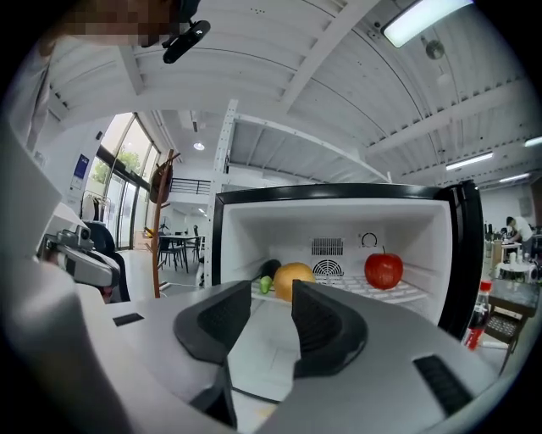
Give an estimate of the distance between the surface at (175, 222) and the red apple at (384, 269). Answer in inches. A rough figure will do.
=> ~295 in.
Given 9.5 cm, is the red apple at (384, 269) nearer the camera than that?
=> No.
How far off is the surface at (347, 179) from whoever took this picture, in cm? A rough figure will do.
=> ~138 cm.
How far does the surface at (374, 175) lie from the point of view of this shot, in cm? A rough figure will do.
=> ~116 cm.
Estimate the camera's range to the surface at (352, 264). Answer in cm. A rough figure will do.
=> ~31 cm.
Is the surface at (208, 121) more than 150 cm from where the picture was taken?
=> Yes.
